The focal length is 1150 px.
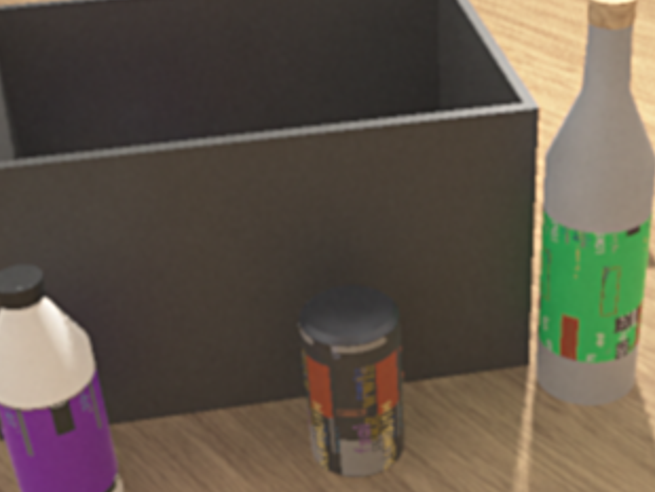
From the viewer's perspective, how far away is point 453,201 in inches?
31.33

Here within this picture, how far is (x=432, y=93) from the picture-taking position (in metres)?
1.07

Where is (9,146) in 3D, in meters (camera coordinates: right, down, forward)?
(-0.270, -0.084, 1.003)

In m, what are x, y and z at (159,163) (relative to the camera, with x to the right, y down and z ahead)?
(-0.108, -0.053, 0.753)

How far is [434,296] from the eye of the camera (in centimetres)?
83.6

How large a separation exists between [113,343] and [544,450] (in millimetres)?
314

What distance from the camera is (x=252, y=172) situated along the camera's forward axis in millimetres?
764

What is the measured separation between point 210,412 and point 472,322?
0.680ft

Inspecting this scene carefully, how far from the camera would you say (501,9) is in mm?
1515

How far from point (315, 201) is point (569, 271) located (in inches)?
7.11

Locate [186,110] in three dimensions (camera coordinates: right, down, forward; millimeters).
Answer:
(-126, -122, 1053)

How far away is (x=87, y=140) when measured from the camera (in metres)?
1.06

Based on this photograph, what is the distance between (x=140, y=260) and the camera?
78.9 cm

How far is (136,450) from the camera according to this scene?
0.83m

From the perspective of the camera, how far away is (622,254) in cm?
76.9
